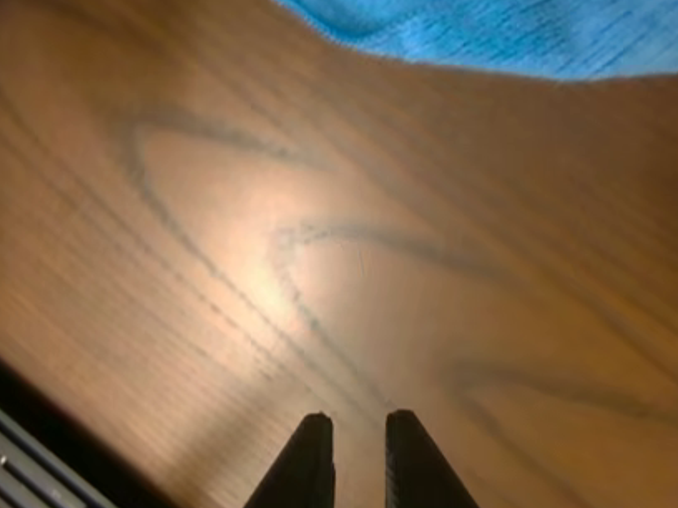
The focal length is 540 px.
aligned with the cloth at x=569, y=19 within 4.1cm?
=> No.
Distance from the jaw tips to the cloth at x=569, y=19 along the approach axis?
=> About 0.124m.
